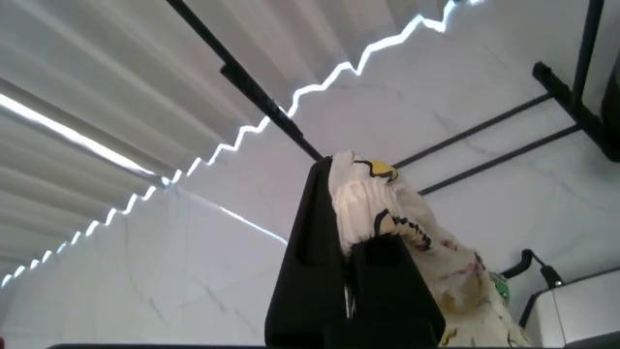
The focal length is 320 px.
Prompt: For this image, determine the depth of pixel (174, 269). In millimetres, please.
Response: 1513 mm.

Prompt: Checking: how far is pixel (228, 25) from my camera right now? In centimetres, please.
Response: It's roughly 116.7 cm from the lens.

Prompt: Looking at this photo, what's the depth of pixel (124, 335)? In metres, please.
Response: I'd estimate 1.480 m.

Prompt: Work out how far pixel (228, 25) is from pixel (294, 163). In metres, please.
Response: Around 0.612 m, point to point.

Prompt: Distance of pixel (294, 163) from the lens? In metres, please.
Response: Pixel (294, 163) sits about 1.426 m away.

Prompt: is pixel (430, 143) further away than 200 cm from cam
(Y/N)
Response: N

